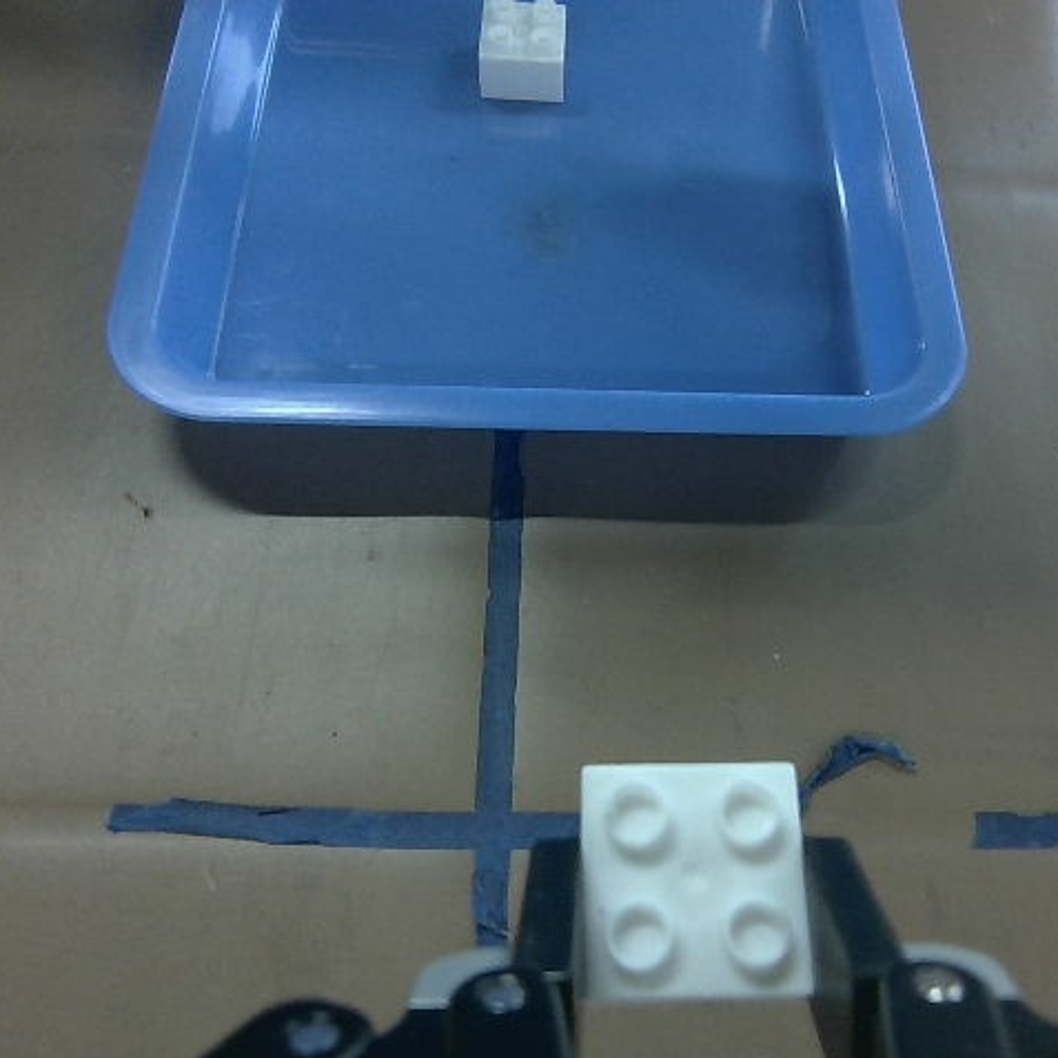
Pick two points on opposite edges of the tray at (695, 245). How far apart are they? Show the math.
Physical size ~ 26.0 cm
Edges: (134, 217), (939, 217)
Size in the image = 939 - 134 = 805 px
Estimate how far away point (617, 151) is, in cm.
38.7
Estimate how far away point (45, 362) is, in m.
0.331
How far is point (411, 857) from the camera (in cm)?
27.4
